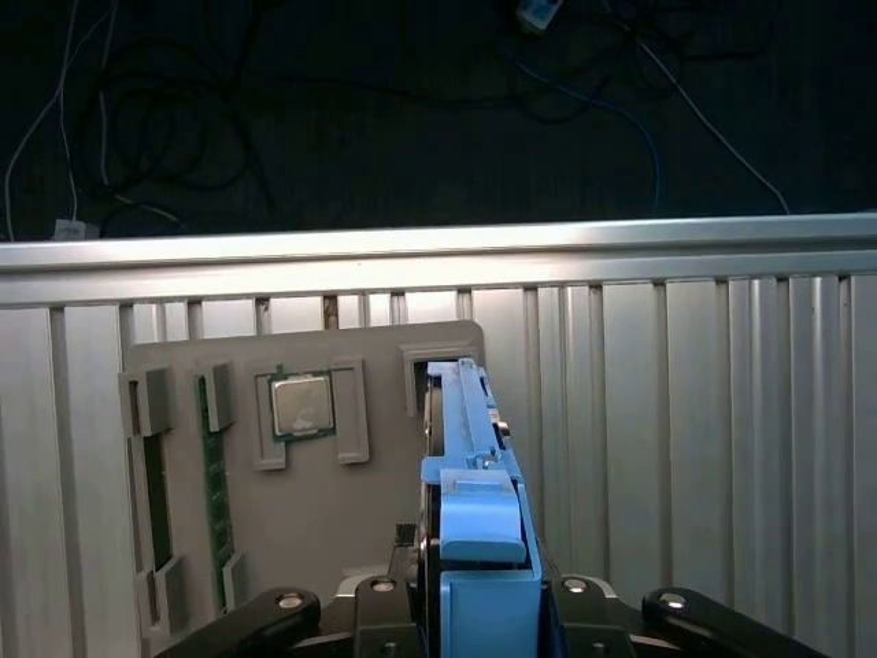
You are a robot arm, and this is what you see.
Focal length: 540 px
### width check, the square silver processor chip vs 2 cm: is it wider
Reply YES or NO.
YES

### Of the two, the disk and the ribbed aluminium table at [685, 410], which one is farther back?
the ribbed aluminium table

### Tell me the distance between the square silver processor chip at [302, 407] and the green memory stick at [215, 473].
5.9 cm

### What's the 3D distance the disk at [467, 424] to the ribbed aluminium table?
22.1 cm

